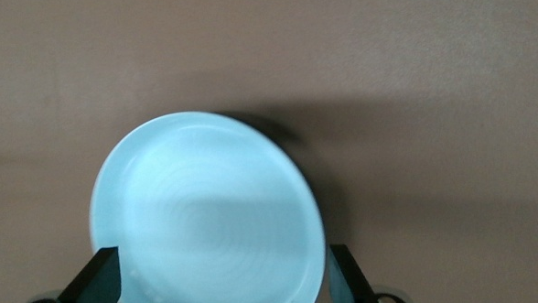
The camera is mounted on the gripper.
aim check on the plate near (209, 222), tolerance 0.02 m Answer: Nope
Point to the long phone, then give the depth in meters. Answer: There isn't a long phone in this view.
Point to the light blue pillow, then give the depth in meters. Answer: I don't see any light blue pillow in this image.
